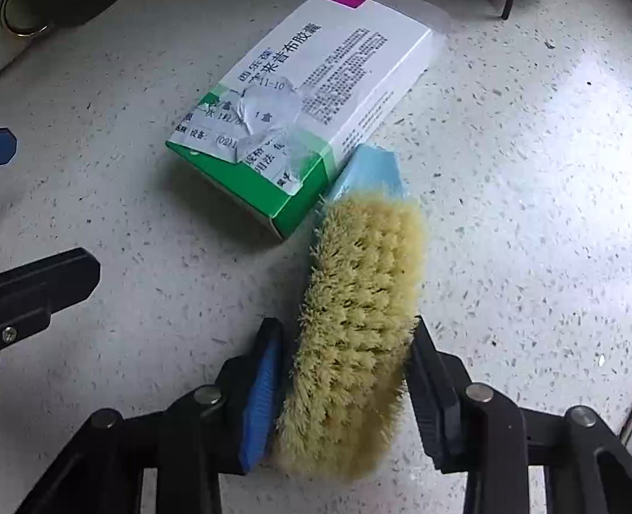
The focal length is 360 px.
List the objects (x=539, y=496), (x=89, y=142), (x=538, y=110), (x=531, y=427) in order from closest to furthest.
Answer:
(x=531, y=427), (x=539, y=496), (x=538, y=110), (x=89, y=142)

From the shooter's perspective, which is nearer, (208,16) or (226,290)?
(226,290)

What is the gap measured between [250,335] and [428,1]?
0.657 ft

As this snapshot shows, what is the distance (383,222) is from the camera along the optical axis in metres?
0.115

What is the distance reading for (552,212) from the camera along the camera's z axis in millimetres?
125

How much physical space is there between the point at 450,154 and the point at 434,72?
48 millimetres

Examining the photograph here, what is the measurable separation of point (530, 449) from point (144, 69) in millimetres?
245

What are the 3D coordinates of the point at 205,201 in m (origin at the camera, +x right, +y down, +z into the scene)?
(-0.048, -0.024, 0.150)

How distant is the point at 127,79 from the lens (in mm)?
176

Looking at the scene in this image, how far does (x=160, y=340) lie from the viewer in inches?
5.33

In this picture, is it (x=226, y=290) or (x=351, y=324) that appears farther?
(x=226, y=290)

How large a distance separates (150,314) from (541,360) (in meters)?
0.157

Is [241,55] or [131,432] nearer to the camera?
[131,432]

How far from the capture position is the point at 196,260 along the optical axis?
0.466 ft

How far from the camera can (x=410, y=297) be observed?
10.9 cm

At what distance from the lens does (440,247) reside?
12.9 centimetres

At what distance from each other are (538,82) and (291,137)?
0.426 ft

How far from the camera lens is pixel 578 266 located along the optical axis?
0.118 meters

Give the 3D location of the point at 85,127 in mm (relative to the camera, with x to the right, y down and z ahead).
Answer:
(-141, -74, 174)

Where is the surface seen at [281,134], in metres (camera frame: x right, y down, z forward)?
(-0.013, -0.046, 0.130)

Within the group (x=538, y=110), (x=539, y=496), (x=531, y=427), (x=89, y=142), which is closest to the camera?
(x=531, y=427)

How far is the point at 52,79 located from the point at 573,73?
13.96 inches

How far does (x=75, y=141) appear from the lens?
0.569 feet
